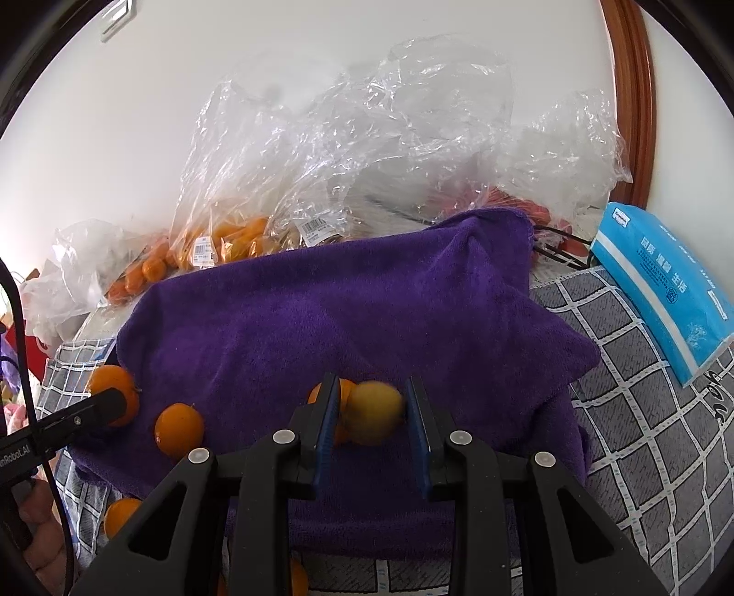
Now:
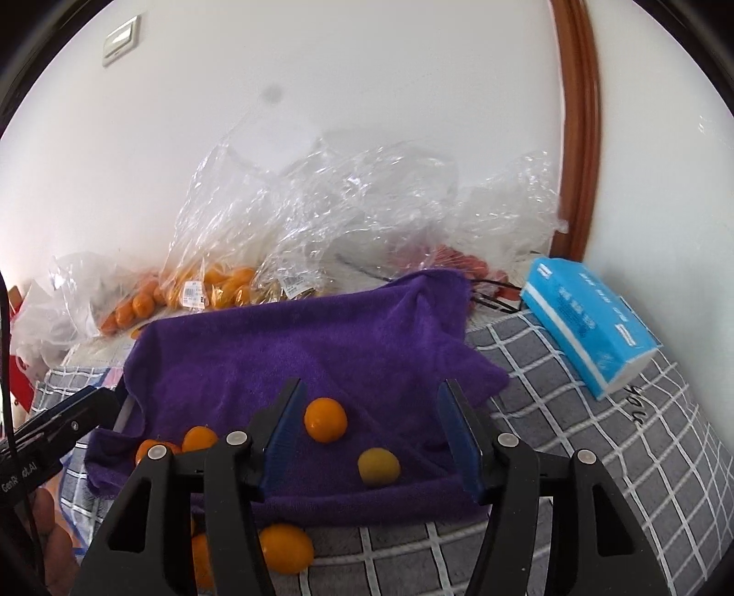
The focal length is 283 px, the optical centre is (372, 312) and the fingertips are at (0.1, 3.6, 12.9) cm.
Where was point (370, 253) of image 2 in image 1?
[407, 189]
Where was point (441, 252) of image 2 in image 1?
[493, 193]
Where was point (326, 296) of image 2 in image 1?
[353, 241]
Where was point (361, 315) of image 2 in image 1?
[397, 265]
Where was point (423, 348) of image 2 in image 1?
[479, 307]
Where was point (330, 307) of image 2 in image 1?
[358, 255]
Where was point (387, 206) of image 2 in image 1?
[426, 121]
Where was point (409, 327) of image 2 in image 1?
[460, 279]
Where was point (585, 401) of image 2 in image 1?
[672, 388]
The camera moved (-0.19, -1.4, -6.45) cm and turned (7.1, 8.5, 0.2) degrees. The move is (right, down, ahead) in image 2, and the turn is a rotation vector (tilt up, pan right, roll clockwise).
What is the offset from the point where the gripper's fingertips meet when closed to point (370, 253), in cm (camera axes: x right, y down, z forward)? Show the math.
Same point in image 1: (407, 189)
Lens distortion: too large to triangulate
Depth: about 31.1 cm
Right of the camera = (x - centre x) * depth / focal length = (370 - 372) * 31.1 / 283 = -0.2 cm
Down from the camera = (y - centre y) * depth / focal length = (253 - 312) * 31.1 / 283 = -6.5 cm
Offset = (right, down, depth) - fingertips = (-0.2, -6.5, 31.1) - (0.1, 3.6, 12.9) = (-0.3, -10.1, 18.2) cm
Would closing now pinch that exact spot? no
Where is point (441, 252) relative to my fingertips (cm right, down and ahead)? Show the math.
Same point in image 1: (493, 193)
Lens distortion: too large to triangulate
Depth: about 34.8 cm
Right of the camera: about 8.8 cm
Down from the camera: about -7.6 cm
Offset = (right, down, depth) - fingertips = (8.8, -7.6, 34.8) - (0.1, 3.6, 12.9) = (8.7, -11.2, 21.9) cm
Would closing now pinch that exact spot? no
